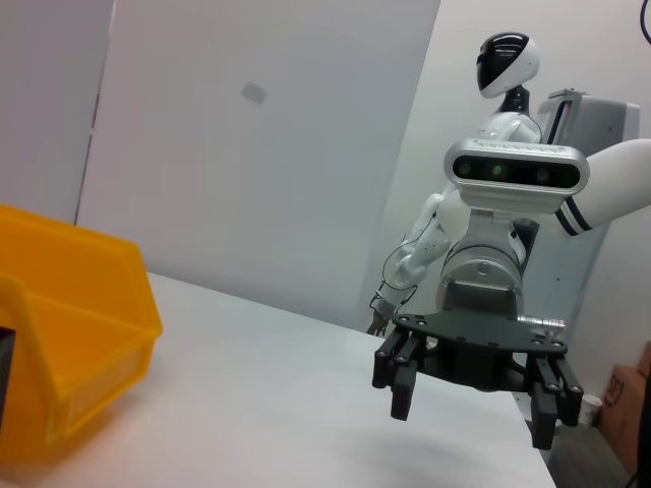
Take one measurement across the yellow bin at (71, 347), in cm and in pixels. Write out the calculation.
Actual size: about 15.3 cm
Edge pixels: (81, 229), (81, 439)
Apparent size = 439 - 229 = 210 px
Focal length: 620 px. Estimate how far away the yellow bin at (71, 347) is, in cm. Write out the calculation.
Depth = focal length * actual size / apparent size = 620 * 15.3 / 210 = 45.2 cm
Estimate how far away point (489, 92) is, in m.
1.94
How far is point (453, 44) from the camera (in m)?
2.40
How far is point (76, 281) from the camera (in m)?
0.47
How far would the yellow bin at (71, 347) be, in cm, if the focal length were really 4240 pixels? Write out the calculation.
Depth = focal length * actual size / apparent size = 4240 * 15.3 / 210 = 308.9 cm
